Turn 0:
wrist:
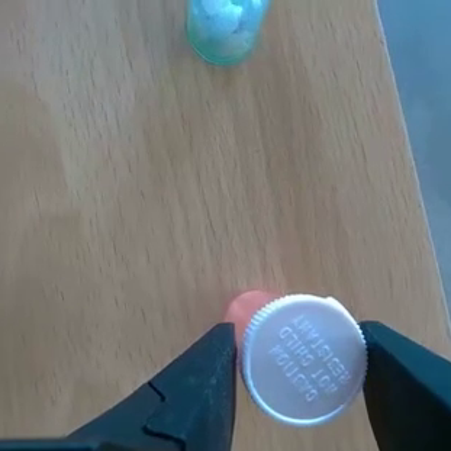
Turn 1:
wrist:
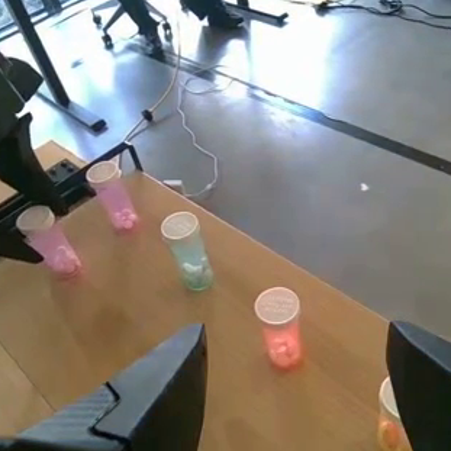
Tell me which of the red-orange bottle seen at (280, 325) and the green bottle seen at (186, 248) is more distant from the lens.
the green bottle
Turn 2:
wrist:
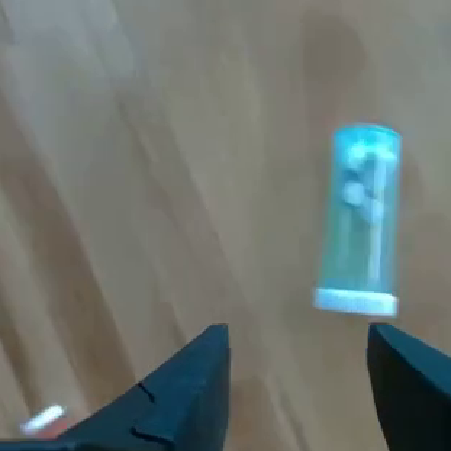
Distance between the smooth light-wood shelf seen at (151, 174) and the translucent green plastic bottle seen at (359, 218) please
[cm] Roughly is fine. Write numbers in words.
twenty centimetres
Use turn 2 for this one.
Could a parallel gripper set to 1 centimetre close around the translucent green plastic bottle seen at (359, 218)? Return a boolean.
false
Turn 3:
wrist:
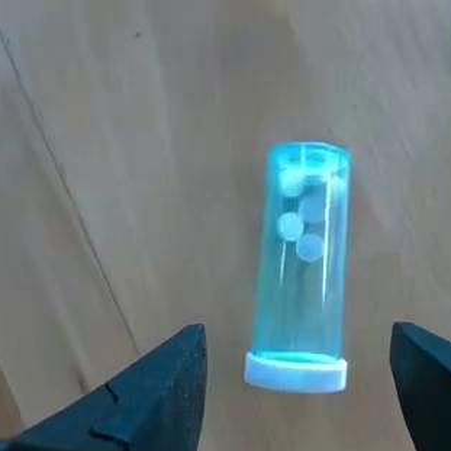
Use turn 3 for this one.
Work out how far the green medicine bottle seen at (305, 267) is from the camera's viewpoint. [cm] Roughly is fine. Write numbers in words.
thirteen centimetres
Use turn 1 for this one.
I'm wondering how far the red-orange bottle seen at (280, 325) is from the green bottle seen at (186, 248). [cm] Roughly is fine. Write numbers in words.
ten centimetres
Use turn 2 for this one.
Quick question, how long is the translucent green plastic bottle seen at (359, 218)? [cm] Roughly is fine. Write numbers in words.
seven centimetres
